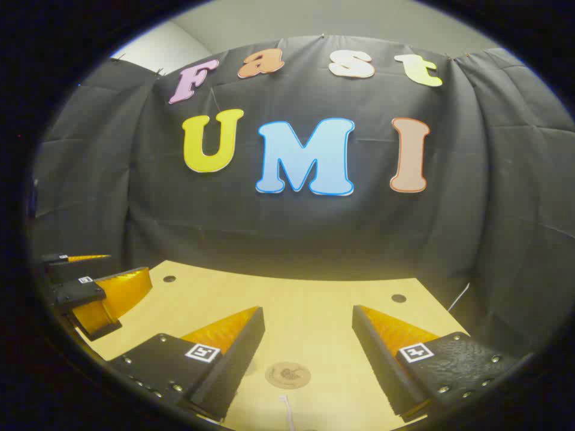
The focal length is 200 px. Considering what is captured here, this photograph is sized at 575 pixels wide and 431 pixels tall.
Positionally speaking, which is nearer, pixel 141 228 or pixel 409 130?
pixel 409 130

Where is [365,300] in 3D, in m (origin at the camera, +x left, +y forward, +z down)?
(-0.237, 0.519, 0.292)

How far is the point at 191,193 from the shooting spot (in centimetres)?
86.2

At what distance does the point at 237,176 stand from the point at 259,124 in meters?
0.265

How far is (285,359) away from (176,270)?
0.608 meters

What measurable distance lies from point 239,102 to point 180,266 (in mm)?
849

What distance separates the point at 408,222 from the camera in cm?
68.1

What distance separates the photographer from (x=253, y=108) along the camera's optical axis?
734 mm

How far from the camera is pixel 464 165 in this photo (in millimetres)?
530

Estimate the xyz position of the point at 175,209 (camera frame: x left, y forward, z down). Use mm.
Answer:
(575, 898, -47)

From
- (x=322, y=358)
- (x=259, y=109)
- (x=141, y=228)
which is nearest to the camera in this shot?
(x=322, y=358)

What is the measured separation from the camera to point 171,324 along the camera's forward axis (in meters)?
0.352

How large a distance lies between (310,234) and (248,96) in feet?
2.475

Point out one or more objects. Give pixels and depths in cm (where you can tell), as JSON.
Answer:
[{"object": "round brown coaster", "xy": [288, 375], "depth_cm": 23.8}, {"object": "pale ceiling", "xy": [318, 18]}]

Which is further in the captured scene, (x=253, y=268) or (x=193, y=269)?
(x=253, y=268)

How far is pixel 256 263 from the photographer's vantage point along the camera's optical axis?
2.850 feet

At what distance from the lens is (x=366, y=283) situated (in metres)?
0.629

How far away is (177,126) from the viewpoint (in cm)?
80.7
